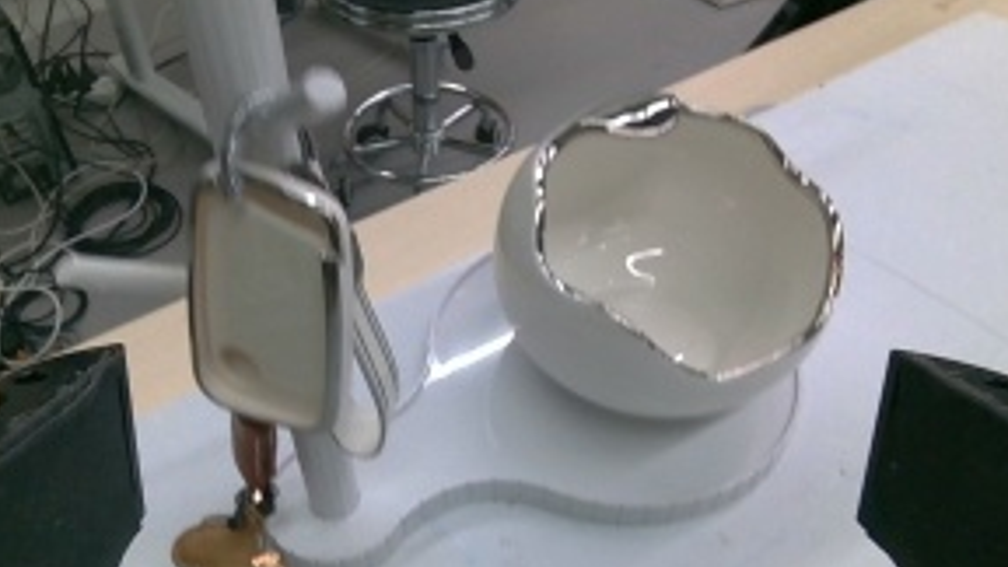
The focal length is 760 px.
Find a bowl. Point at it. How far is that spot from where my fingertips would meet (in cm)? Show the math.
Where the fingertips would meet: pixel (488, 386), depth ≈ 11.4 cm
Bowl: pixel (666, 232), depth ≈ 34.9 cm
Ahead = object depth - fingertip depth = 34.9 - 11.4 = 23.5 cm
Right of the fingertips ≈ 10.2 cm
Down from the fingertips ≈ -5.5 cm
Distance = √(ahead² + right² + down²) = √(23.5² + 10.2² + (-5.5)²) = 26.2 cm
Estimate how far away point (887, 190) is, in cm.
44.7
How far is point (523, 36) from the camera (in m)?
1.937
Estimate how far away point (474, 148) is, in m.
1.410
